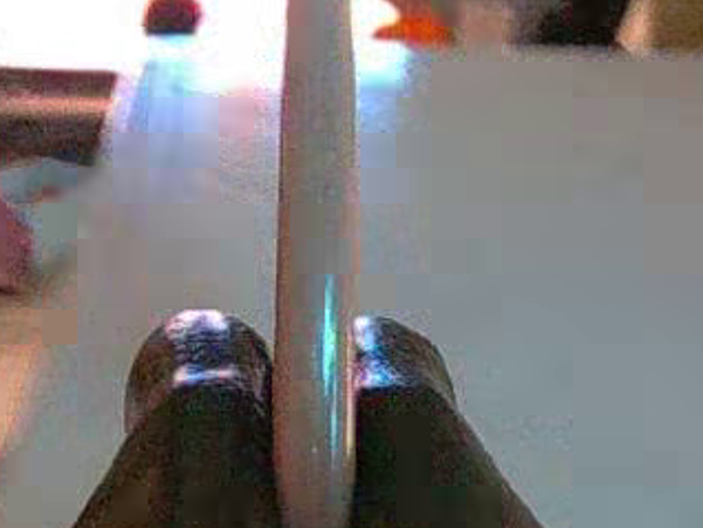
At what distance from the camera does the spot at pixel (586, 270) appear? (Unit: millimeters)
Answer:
approximately 372 millimeters
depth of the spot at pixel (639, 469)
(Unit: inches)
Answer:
approximately 10 inches
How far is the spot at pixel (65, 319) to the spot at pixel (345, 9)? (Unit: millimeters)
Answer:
approximately 237 millimeters
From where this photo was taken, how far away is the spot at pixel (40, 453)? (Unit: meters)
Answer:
approximately 0.22 meters
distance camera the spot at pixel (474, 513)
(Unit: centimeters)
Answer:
approximately 6 centimeters
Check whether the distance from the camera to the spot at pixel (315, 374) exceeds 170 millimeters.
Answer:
no
